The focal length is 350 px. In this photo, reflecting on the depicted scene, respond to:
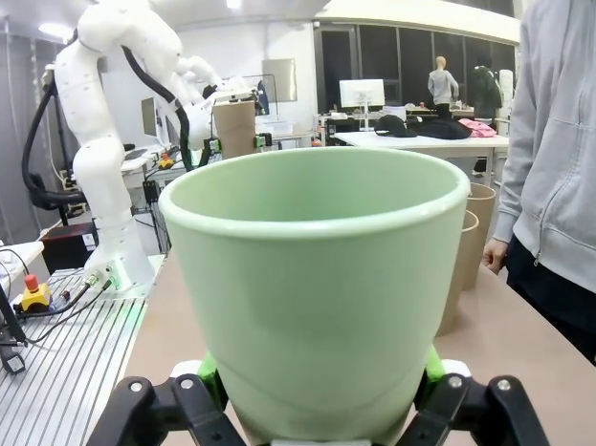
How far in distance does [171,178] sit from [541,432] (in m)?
2.527

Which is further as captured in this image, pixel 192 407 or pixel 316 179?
pixel 316 179

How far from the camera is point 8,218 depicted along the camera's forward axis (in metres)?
2.820

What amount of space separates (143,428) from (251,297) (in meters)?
0.058

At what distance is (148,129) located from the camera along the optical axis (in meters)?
3.100

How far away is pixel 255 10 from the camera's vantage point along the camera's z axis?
15.476ft

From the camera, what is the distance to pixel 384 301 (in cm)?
6.2

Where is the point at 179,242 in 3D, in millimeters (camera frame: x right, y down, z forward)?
(-24, 4, 67)

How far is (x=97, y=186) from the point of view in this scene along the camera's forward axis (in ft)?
2.343

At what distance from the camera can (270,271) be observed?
0.190 feet

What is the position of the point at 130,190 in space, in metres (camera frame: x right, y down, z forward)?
(-1.273, -0.253, 2.407)

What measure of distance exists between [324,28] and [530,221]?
554.8cm

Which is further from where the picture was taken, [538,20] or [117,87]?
[117,87]

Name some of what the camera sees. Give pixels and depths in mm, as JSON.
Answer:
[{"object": "green cup", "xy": [317, 280], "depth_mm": 58}]

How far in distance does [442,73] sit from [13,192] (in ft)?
19.757

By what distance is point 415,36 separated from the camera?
5.269 m

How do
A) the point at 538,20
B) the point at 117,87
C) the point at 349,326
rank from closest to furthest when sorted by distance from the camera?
the point at 349,326
the point at 538,20
the point at 117,87

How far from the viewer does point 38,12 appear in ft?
9.068
